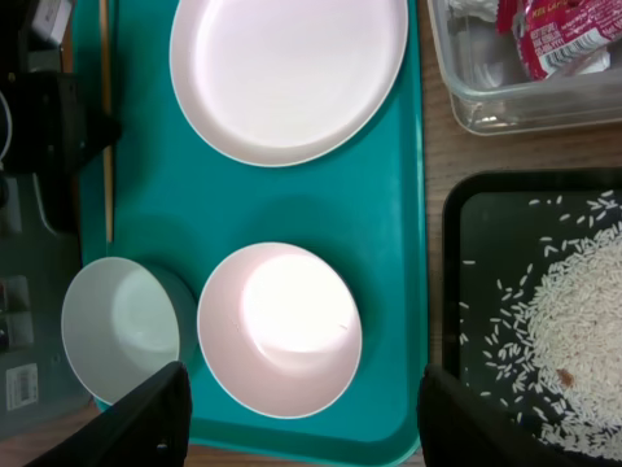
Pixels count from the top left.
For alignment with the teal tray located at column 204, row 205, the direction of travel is left.
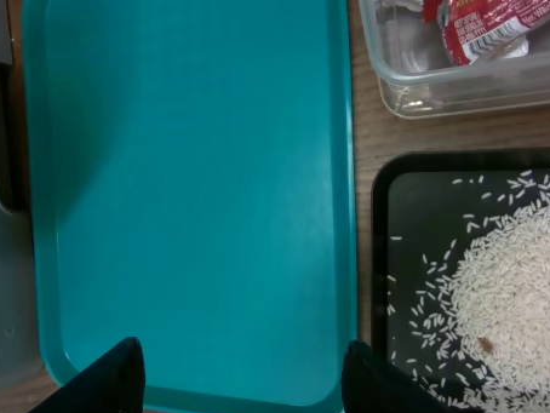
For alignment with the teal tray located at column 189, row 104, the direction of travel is left.
